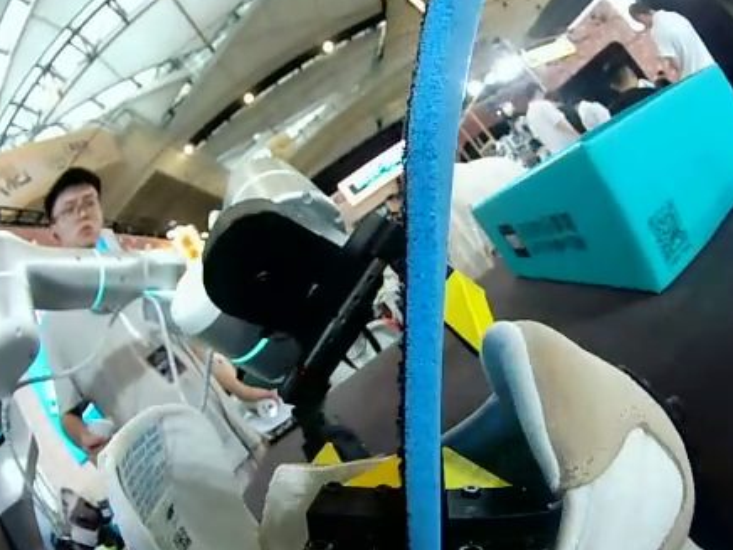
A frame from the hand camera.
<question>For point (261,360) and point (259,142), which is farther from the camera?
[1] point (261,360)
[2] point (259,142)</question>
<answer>[2] point (259,142)</answer>
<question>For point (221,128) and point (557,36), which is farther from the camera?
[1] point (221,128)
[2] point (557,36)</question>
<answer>[1] point (221,128)</answer>
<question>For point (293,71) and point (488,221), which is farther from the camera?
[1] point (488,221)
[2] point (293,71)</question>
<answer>[2] point (293,71)</answer>
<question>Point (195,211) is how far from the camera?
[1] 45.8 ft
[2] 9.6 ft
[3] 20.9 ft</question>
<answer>[3] 20.9 ft</answer>
